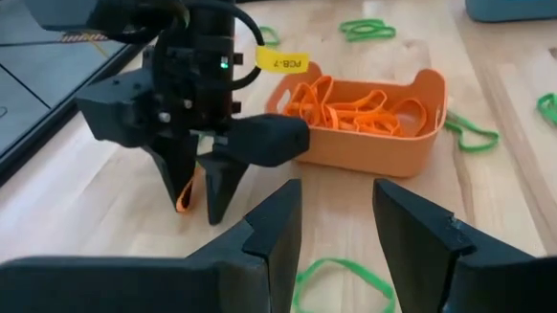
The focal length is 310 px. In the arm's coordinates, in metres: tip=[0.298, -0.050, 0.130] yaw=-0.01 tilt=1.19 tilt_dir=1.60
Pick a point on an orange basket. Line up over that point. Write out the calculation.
Orange basket: at (368, 145)
Going straight down, the gripper lands: below the picture
Gap right in the picture ≈ 0.029 m
Gap up in the picture ≈ 0.117 m
Picture right, in the arm's axes = (cos(yaw), sin(yaw)) = (cos(-0.01), sin(-0.01)) = (1.000, -0.010)
Picture up, in the arm's axes = (-sin(yaw), cos(yaw)) = (0.010, 1.000)
Move = gap right * picture right + gap up * picture up = 0.029 * (1.000, -0.010) + 0.117 * (0.010, 1.000) = (0.030, 0.117) m
Target = tip + move = (0.298, -0.050) + (0.030, 0.117) = (0.328, 0.067) m
Length of the move = sqrt(0.030^2 + 0.117^2) = 0.121 m
Lined up to begin with (within 0.02 m)? 0.121 >= 0.02, so no
